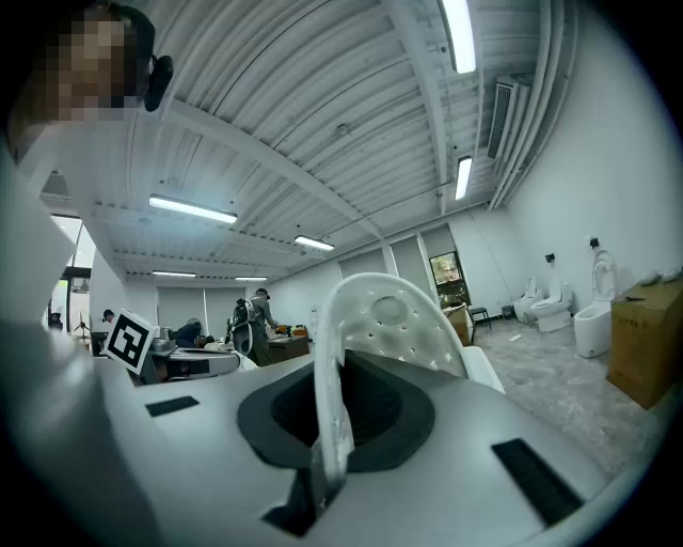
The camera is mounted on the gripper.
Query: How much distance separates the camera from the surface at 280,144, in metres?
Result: The camera's distance to the surface at 280,144 comes out to 1.45 metres.
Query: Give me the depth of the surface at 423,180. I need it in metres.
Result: The distance between the lens and the surface at 423,180 is 2.42 metres.
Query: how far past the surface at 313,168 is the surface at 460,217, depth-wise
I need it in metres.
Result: Behind the surface at 313,168, at a greater camera distance, sits the surface at 460,217, by 1.49 metres.
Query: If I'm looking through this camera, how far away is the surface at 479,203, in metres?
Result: The surface at 479,203 appears at a camera distance of 2.88 metres.
